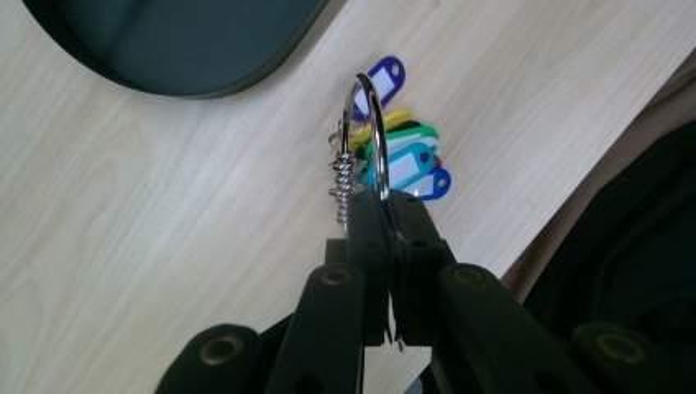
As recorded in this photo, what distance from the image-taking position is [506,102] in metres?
0.23

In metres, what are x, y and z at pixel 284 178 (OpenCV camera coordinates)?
(-0.041, -0.012, 0.228)

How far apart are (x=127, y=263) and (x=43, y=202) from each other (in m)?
0.06

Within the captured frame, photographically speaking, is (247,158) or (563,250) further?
(563,250)

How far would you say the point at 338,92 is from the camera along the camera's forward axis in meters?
0.22

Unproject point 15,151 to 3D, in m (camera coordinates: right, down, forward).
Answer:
(-0.201, -0.027, 0.213)

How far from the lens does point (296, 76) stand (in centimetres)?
21.7

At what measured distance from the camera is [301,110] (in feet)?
0.72

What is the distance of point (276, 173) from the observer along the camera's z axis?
8.94 inches

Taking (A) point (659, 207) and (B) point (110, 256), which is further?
(A) point (659, 207)

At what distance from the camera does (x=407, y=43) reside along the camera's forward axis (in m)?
0.22

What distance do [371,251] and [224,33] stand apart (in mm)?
187

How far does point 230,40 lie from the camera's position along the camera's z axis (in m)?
0.21

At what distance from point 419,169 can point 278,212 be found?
0.309 feet

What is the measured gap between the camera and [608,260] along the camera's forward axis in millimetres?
284

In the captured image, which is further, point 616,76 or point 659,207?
point 659,207

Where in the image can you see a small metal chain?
[343, 176]

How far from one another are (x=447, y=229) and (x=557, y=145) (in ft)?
0.30
